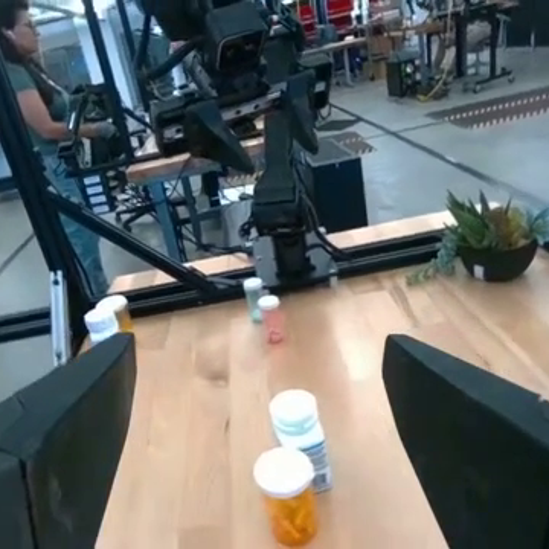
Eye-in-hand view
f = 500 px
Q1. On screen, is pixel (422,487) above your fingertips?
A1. No.

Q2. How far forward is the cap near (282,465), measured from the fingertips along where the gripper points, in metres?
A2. Close to 0.215 metres.

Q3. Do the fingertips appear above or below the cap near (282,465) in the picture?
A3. In the picture, the fingertips are above the cap near (282,465).

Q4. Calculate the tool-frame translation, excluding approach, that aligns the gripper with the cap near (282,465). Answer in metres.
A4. The gripper should go 0.039 metres right and 0.223 metres down.

